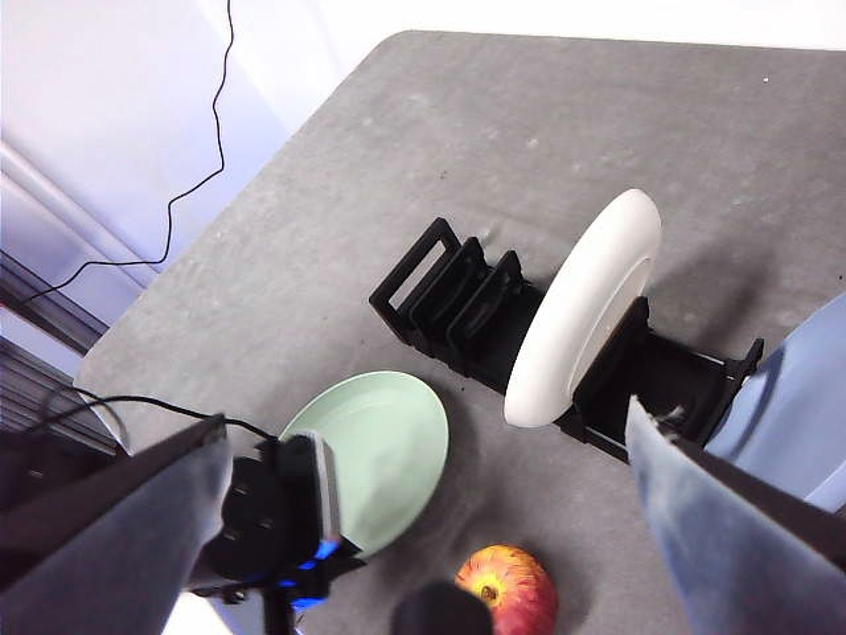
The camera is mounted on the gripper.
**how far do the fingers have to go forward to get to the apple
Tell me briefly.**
20.6 centimeters in the pointing direction.

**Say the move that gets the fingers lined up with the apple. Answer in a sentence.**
Move 4.7 centimeters to the right and 24.5 centimeters down to align with the apple.

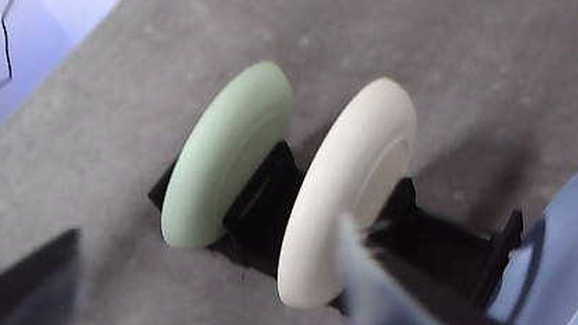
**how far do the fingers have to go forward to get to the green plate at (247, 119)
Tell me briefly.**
38.8 centimeters in the pointing direction.

